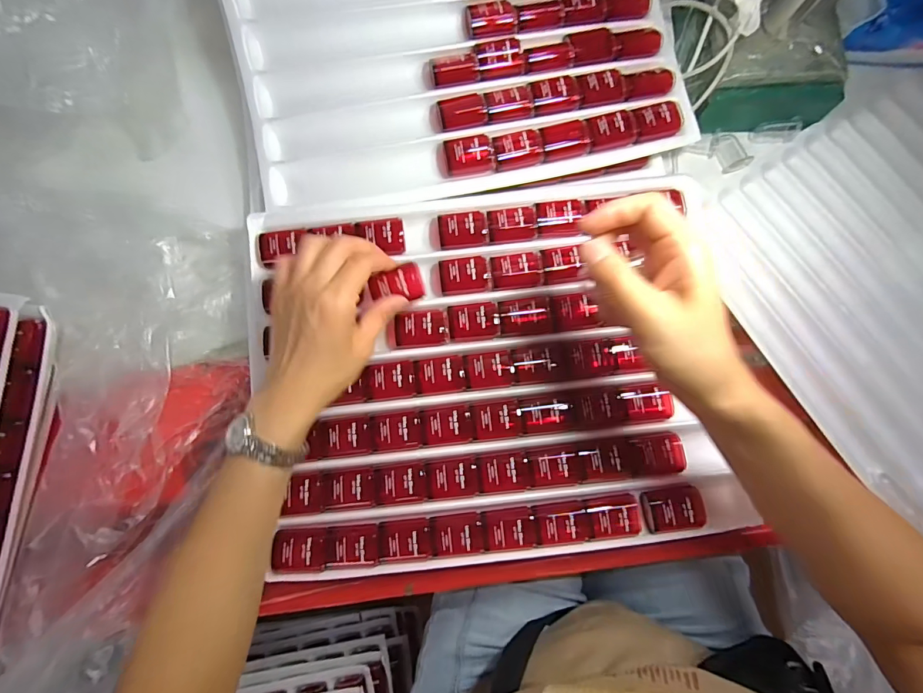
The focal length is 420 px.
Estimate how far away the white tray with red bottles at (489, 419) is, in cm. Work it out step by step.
Edges: (274, 579), (758, 521)
Physical size ≈ 40.5 cm
Size in the image = sqrt((758 - 274)^2 + (579 - 521)^2) = 487 px
Distance = focal length * physical size / size in the image = 420 * 40.5 / 487 = 34.9 cm
